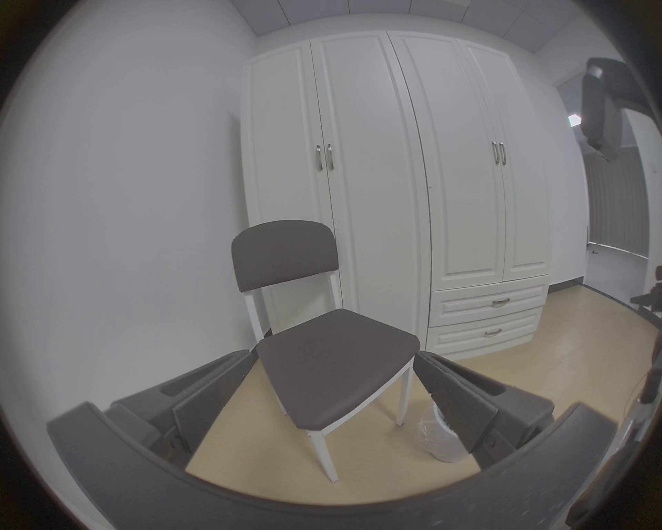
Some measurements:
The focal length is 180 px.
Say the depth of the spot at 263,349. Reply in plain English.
Around 48.6 cm.
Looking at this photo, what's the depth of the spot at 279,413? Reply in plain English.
64.7 cm.
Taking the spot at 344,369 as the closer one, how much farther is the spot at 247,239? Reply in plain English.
About 13.8 cm.
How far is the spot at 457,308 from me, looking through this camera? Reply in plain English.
Looks like 71.5 cm.
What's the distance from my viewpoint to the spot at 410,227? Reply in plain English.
It's roughly 68.1 cm from the lens.
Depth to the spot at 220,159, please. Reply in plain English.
Depth: 80.5 cm.
